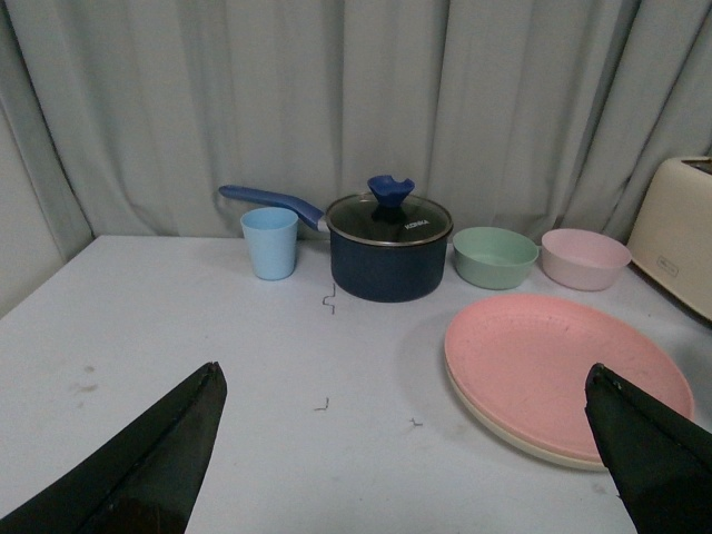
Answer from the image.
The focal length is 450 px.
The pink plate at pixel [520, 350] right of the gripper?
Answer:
Yes.
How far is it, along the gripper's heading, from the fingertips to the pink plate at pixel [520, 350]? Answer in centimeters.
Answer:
The pink plate at pixel [520, 350] is 30.3 cm ahead.
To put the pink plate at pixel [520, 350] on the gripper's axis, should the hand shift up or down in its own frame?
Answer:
In the gripper's own frame, pointing straight at the pink plate at pixel [520, 350] requires the gripper to move down.
